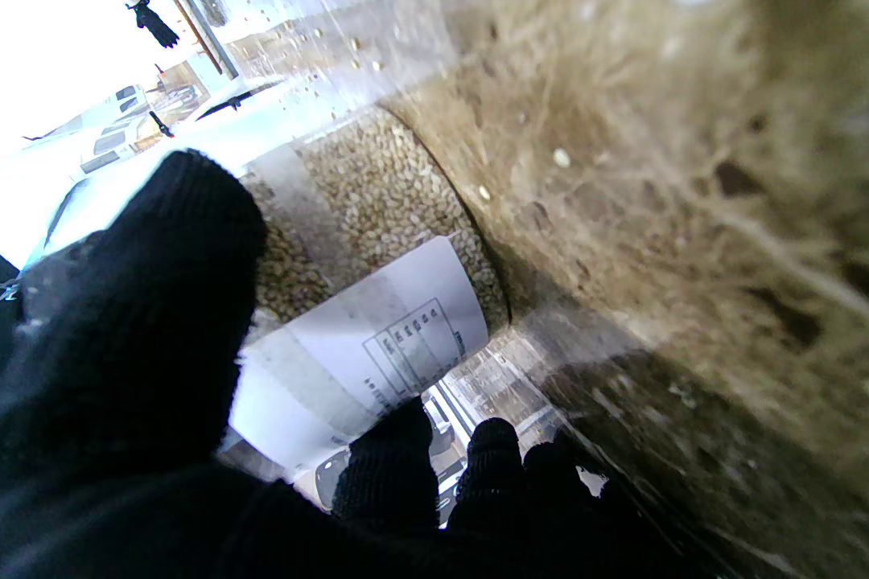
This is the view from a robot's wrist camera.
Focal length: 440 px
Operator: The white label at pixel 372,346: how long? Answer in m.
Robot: 0.058 m
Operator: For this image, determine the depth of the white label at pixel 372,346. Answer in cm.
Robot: 9.7 cm
